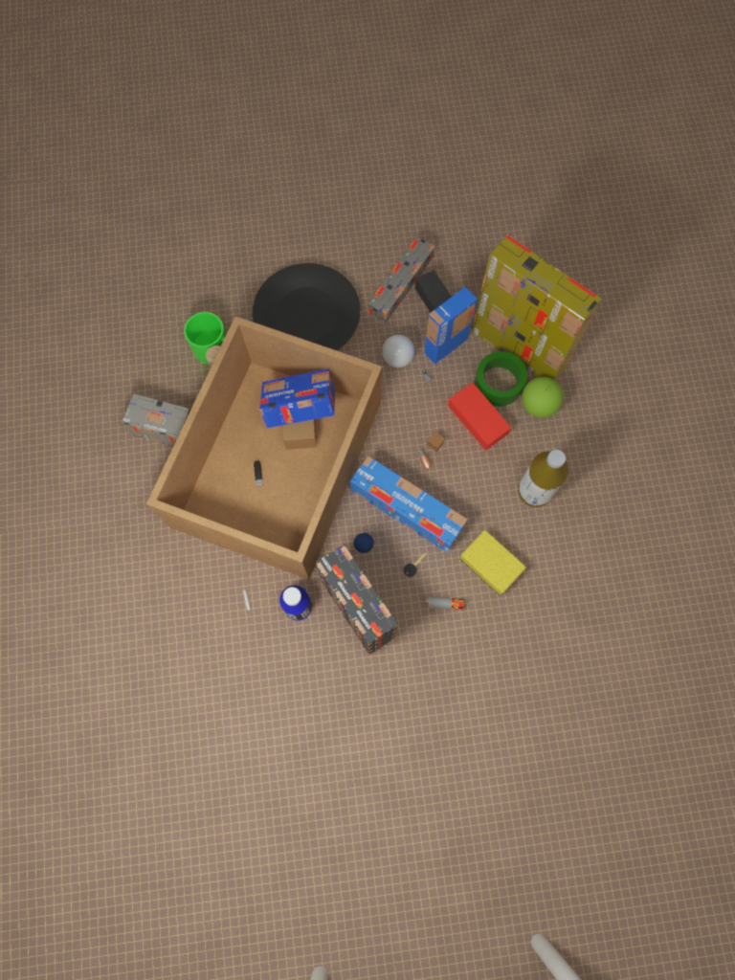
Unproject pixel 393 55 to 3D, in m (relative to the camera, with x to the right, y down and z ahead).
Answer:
(0.063, -1.039, 1.950)

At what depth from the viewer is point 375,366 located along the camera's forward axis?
5.021 feet

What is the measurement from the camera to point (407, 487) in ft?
5.15

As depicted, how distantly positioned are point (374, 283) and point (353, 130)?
0.41 meters

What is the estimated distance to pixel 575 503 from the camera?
5.335ft

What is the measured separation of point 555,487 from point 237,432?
64.7cm

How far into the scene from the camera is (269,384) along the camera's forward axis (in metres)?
1.60

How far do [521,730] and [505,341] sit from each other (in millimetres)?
768

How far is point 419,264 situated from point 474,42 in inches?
25.60

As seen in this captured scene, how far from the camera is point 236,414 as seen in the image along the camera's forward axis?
66.29 inches

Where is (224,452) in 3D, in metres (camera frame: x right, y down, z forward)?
(-0.292, -0.077, 1.660)

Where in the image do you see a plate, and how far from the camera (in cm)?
(309, 304), 175.5 cm

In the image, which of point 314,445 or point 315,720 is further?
point 314,445

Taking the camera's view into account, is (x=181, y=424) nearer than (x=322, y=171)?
Yes

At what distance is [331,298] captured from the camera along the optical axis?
1.76 metres

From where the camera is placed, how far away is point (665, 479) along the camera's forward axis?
1639 mm

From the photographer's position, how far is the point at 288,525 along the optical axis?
1.61 meters

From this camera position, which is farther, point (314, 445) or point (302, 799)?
point (314, 445)
